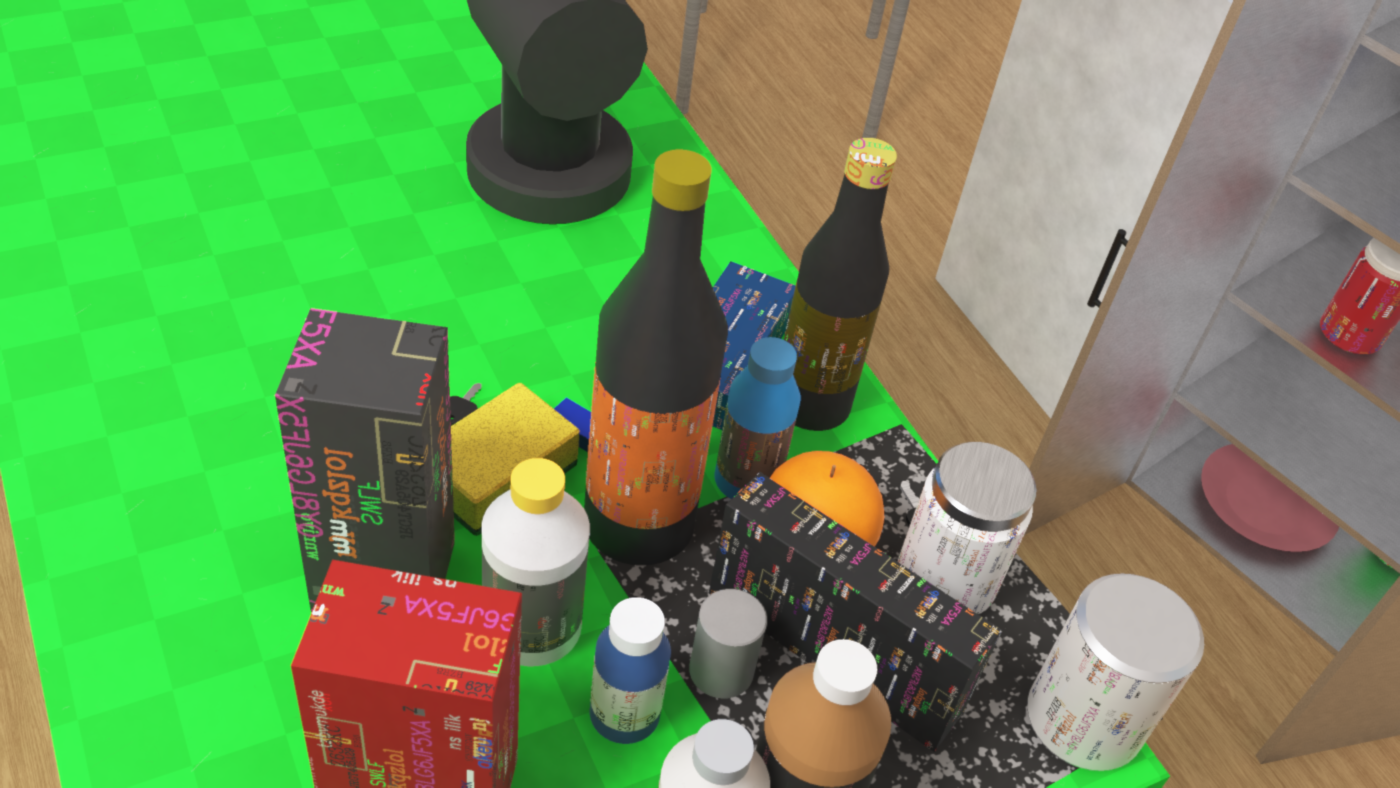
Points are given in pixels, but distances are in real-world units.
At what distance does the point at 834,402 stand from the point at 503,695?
0.394 meters

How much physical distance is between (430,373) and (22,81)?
0.681 meters

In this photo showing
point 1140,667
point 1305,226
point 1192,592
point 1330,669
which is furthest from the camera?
point 1192,592

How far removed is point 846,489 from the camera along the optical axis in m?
0.891

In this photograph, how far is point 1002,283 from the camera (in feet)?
7.682

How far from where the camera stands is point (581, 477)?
97.1cm

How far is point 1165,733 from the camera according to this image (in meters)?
1.929

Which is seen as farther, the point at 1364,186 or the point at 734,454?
the point at 1364,186

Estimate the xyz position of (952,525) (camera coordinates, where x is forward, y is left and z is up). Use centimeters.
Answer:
(85.9, -15.5, -8.1)

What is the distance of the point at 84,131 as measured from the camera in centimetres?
116.7

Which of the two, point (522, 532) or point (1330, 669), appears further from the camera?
point (1330, 669)

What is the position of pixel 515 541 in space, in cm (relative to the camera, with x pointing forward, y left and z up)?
(78.8, 10.4, -8.3)

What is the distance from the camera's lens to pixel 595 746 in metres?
0.832

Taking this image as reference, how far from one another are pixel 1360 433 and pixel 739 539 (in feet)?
5.036

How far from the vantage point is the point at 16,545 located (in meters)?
0.885

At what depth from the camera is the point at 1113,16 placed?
1.944 meters

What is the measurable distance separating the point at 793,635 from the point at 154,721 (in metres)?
0.384
